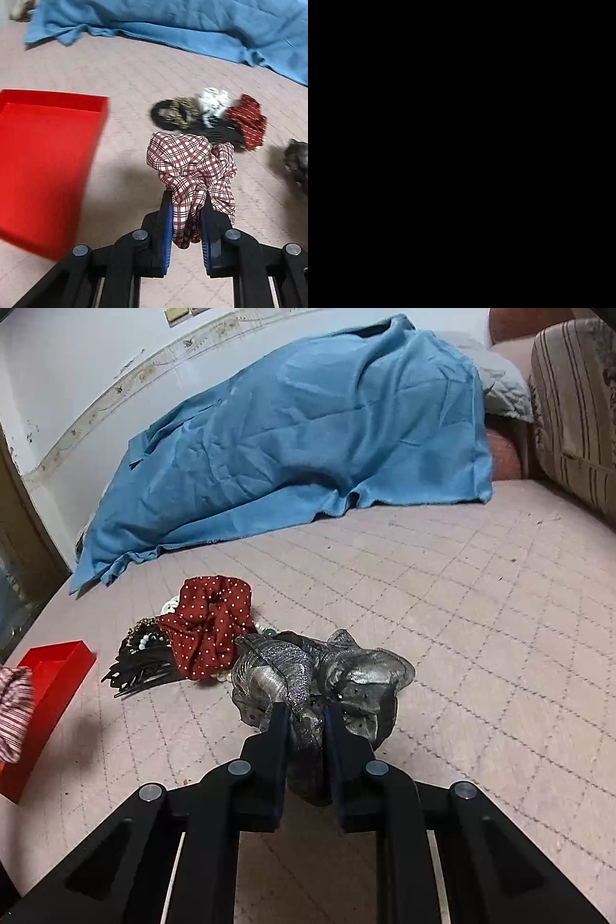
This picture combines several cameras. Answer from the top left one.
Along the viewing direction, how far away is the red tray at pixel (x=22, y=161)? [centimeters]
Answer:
~24.4 cm
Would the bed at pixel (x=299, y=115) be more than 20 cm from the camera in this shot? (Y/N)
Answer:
Y
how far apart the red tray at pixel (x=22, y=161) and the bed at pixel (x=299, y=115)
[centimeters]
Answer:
~55.6 cm
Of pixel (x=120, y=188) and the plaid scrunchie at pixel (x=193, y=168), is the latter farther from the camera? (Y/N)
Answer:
N
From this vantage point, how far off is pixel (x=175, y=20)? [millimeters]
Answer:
~445 mm
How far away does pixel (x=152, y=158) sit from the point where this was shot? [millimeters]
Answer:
~128 mm
